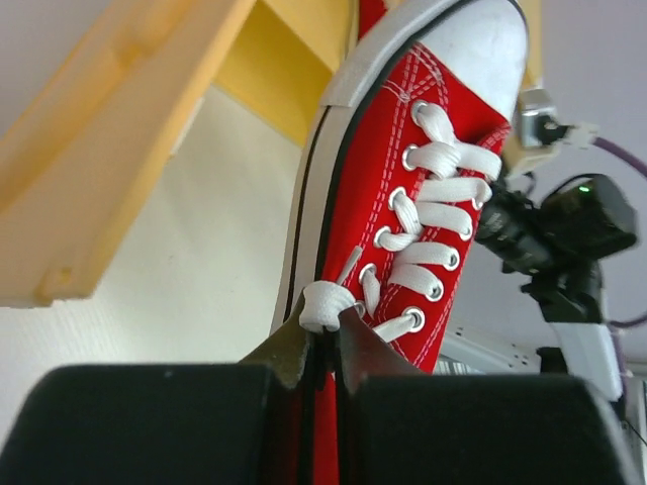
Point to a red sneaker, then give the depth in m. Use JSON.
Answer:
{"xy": [404, 201], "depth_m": 0.155}

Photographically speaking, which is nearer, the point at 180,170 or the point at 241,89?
the point at 180,170

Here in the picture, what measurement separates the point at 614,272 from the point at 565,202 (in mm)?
469

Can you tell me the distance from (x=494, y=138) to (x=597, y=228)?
23.5 cm

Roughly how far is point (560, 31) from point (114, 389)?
806mm

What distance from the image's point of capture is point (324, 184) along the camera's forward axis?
14.3cm

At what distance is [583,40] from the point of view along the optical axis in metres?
0.625

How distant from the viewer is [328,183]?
0.142 metres

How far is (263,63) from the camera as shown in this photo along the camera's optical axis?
24.16 inches

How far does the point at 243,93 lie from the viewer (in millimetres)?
579

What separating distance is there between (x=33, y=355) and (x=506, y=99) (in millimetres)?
431

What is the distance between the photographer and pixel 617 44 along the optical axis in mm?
603

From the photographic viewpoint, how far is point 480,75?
161 millimetres

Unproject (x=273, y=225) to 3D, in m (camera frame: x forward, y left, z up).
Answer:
(0.607, 0.085, 0.028)

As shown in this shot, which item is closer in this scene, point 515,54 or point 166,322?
point 515,54

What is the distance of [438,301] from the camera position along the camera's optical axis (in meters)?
0.158

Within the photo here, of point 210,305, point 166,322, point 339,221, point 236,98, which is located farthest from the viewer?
point 236,98

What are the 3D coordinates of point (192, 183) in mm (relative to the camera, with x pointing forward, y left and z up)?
(505, 174, 78)
